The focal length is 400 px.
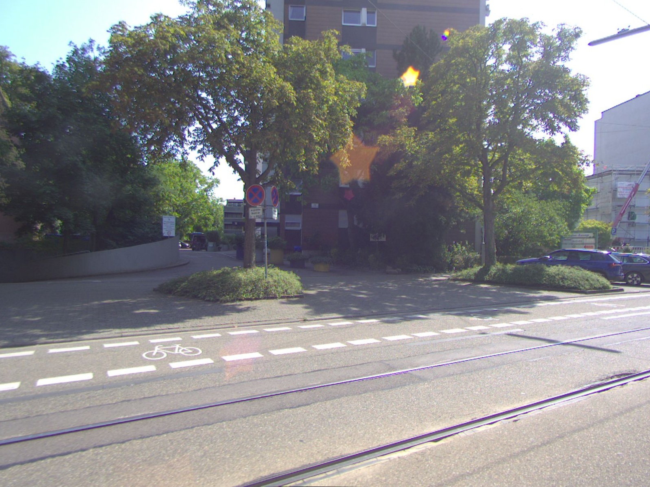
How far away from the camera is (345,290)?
1299 cm

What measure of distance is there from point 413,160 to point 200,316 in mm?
13175

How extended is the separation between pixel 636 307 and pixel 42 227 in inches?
1002

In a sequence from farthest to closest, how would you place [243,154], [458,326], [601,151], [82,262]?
1. [601,151]
2. [82,262]
3. [243,154]
4. [458,326]

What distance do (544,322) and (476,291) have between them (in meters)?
5.56

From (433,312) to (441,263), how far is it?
13.3m

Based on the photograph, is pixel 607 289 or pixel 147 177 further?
pixel 147 177

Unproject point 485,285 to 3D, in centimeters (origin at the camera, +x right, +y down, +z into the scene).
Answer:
(620, 158, 1557)

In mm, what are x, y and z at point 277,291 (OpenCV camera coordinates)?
(-1345, 1312, 11224)

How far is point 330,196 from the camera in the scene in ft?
92.8

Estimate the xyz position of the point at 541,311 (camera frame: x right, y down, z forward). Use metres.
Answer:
(5.26, 1.58, 9.83)

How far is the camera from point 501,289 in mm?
14582

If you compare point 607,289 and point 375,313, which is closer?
point 375,313

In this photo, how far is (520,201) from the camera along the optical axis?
26.3 m

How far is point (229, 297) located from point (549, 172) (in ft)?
44.6

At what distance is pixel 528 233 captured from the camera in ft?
83.6

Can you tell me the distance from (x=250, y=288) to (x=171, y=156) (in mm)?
6004

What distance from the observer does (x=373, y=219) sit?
20639mm

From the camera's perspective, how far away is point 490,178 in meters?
17.8

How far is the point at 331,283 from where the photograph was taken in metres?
14.8

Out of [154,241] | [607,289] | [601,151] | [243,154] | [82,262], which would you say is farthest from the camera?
[601,151]

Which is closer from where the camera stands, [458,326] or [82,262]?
[458,326]

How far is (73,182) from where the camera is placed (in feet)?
62.2
